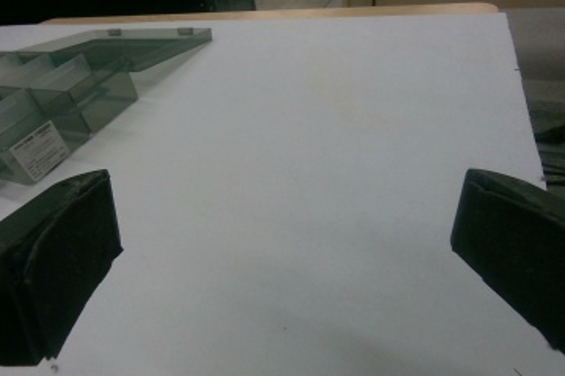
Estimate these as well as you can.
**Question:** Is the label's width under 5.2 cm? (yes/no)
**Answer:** Yes

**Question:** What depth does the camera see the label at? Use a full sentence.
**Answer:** Looking through the camera, the label is about 23.9 cm away.

